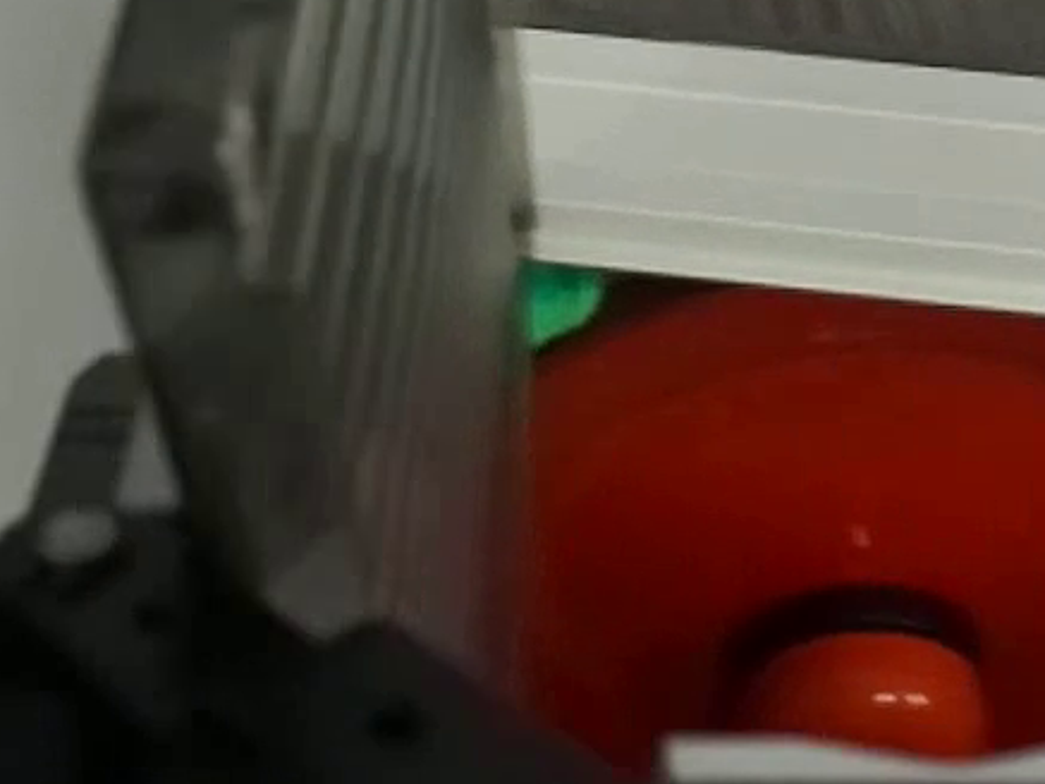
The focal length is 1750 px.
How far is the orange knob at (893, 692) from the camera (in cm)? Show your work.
Real span ≈ 5.8 cm
Edges: (759, 671), (988, 708)
Span in pixels = √((988 - 759)² + (708 - 671)²) = 232 px
Depth = focal length · real span / span in pixels = 1750 · 5.8 / 232 = 43.8 cm
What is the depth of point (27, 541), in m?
0.116
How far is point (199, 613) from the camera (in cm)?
10.8
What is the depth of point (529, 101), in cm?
38.6
